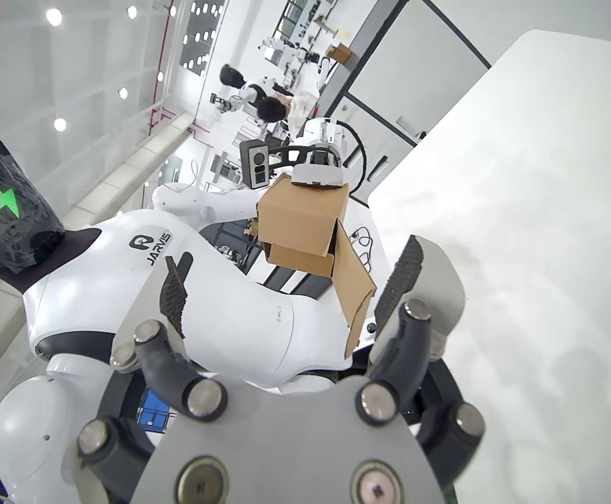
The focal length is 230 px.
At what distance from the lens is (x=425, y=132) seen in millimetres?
915

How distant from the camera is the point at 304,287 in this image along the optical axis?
2174 millimetres

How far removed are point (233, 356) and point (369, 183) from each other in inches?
38.88

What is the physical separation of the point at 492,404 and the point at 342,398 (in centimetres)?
42.7

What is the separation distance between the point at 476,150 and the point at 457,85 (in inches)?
21.27

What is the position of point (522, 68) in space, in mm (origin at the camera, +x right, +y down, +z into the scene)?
(515, -399, 436)

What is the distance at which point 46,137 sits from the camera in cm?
433.8

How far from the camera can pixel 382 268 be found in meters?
1.50

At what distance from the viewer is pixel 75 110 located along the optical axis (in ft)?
15.44

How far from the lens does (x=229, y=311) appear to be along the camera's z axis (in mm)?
436

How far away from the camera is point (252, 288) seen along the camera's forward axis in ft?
1.65

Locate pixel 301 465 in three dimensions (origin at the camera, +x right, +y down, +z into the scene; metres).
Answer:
(0.002, 0.051, 0.051)

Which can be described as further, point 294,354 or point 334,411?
point 294,354

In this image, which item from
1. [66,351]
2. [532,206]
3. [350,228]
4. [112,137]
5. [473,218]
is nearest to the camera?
[66,351]

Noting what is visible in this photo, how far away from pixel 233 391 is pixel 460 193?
1.999ft

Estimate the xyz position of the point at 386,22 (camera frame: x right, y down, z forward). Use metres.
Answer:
(0.316, -0.749, 0.697)

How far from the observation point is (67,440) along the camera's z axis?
0.26 metres

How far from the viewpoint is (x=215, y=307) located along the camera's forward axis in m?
0.42

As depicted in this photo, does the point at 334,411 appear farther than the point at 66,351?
No

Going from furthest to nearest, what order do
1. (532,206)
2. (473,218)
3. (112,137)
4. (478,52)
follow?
(112,137) > (478,52) > (473,218) > (532,206)

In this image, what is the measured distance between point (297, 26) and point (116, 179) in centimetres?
535.9

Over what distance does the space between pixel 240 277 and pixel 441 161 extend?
58.6 cm
